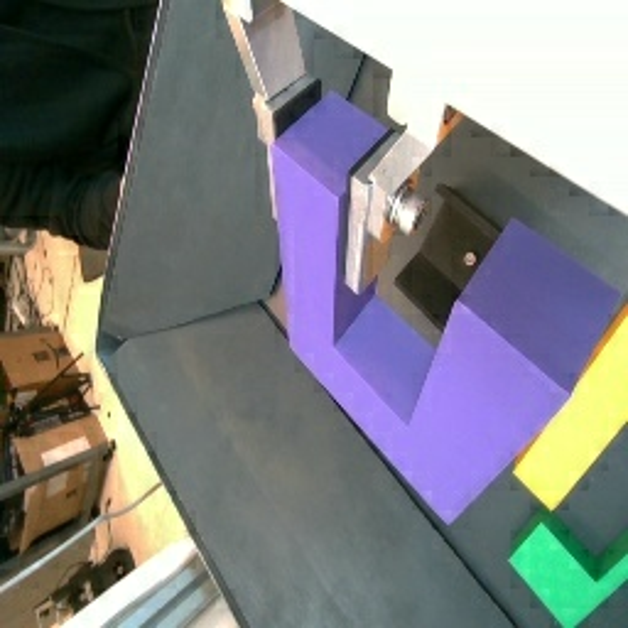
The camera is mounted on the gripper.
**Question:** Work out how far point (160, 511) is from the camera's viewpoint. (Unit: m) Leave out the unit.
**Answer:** 1.790

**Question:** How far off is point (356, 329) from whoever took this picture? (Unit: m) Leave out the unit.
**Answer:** 0.171

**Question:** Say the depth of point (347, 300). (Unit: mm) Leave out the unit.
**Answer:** 156

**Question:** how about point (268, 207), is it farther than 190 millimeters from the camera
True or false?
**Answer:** true

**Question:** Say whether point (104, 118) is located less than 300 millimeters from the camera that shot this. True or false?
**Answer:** false

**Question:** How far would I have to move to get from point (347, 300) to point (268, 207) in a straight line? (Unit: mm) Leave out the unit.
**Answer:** 343

